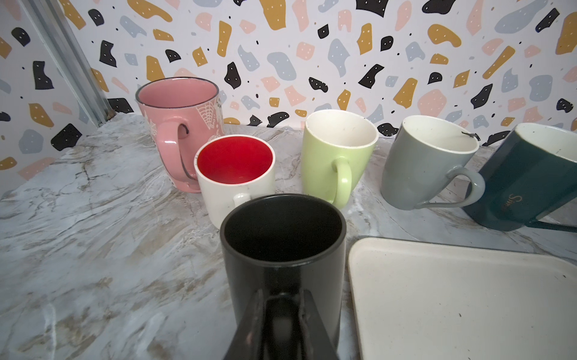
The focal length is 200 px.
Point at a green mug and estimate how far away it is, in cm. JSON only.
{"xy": [341, 124], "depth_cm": 25.8}
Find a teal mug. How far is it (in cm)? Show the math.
Location: (515, 181)
Edges: (519, 227), (521, 123)
Apparent size = √((521 - 519)² + (227 - 123)²) = 104 px
True size ≈ 11.7 cm
Distance from the camera = focal length × true size / apparent size = 200 × 11.7 / 104 = 22.5 cm
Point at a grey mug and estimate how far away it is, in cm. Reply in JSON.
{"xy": [433, 148], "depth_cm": 21.3}
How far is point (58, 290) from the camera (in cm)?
18.9
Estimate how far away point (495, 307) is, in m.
0.20
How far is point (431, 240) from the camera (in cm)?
25.8
